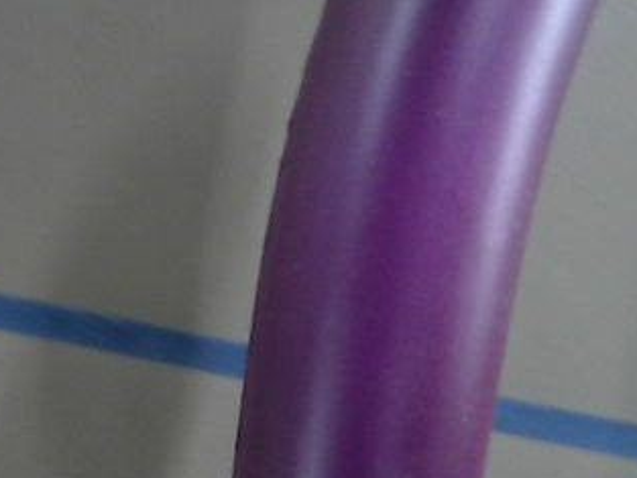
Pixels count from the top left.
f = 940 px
What's the 3D distance point <190, 318> to point <216, 161>? -> Going straight from point <190, 318> to point <216, 161> covers 45 millimetres.
What's the distance from my viewpoint to point <633, 192>? -> From the lens, point <633, 192> is about 281 millimetres away.
What's the straight distance from point <572, 346> over to point <633, 192>? -> The real-world distance between point <572, 346> and point <633, 192> is approximately 48 millimetres.
